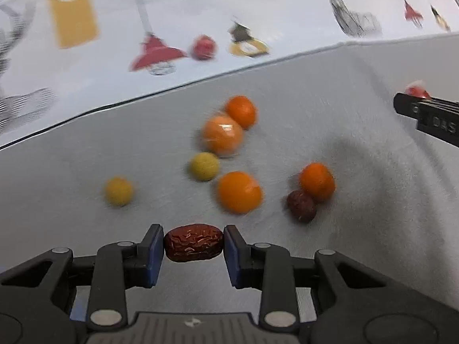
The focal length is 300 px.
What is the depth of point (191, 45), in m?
0.416
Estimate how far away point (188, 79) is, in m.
0.384
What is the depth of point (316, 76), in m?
0.381
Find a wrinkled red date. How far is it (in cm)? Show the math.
Pixel: (194, 243)
Endpoints: (191, 224), (196, 261)
Apparent size = sqrt((196 - 191)^2 + (261 - 224)^2) = 37 px
Actual size: about 1.8 cm
Distance = focal length * actual size / apparent size = 300 * 1.8 / 37 = 14.6 cm
